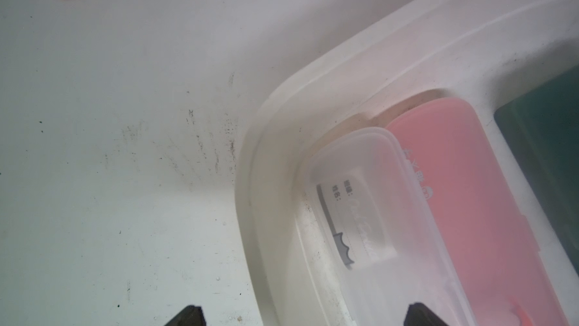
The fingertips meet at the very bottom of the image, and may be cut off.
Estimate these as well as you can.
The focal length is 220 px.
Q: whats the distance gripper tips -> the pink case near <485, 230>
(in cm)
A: roughly 14.5 cm
